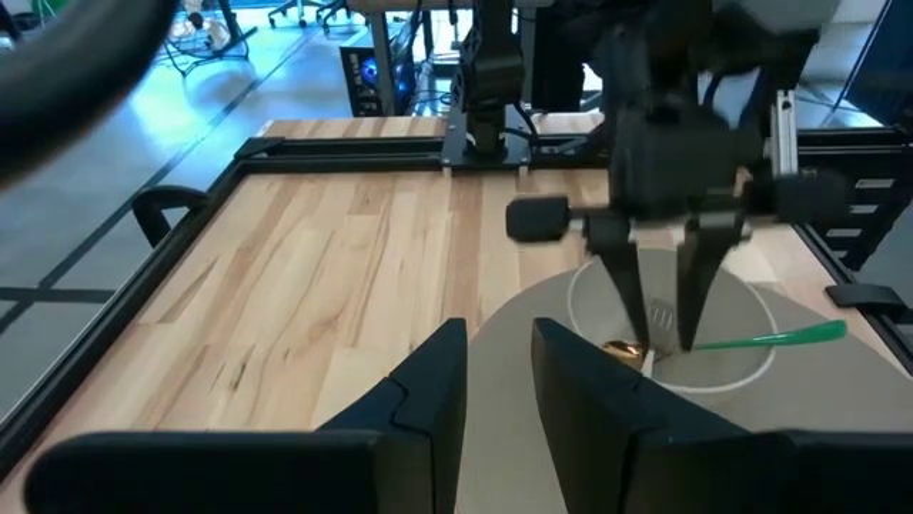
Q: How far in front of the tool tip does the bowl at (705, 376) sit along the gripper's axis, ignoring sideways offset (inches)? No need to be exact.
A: 9 in.
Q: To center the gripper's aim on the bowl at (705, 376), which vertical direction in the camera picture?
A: Down.
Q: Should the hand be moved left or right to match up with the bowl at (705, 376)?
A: Right.
